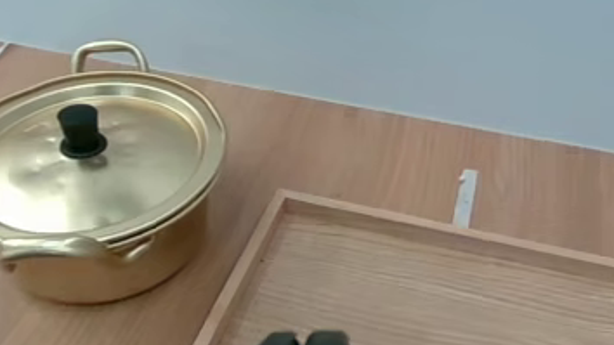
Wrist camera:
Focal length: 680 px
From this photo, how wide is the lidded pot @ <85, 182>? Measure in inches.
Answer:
6.6 inches or so.
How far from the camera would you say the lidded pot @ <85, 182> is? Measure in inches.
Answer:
It's 15.2 inches away.
